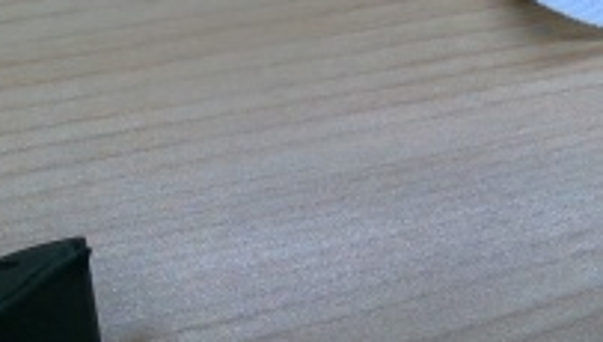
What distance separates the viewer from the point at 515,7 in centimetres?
13.0

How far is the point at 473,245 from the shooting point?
0.341ft

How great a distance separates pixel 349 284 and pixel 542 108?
0.049 meters

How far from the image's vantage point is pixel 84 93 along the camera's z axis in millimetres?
125

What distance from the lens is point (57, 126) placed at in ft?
0.398

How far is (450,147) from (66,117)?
7.0 cm

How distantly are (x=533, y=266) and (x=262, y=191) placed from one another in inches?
1.84

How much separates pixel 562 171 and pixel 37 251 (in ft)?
0.275

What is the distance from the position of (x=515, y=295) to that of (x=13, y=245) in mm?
82

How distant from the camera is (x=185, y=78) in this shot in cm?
12.5

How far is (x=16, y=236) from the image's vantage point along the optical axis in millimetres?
110

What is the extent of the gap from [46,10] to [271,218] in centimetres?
6.7

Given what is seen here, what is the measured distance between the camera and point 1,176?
0.117 metres

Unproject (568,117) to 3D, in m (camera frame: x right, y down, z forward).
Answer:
(0.049, -0.010, 0.115)

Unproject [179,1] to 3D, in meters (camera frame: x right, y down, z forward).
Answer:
(-0.024, -0.034, 0.136)

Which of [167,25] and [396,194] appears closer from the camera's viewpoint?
[396,194]

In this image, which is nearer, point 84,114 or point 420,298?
point 420,298

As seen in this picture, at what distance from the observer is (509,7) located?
0.426 feet

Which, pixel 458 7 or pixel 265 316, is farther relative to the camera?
pixel 458 7

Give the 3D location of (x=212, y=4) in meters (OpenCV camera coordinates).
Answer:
(-0.018, -0.033, 0.135)

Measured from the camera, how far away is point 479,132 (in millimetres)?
115
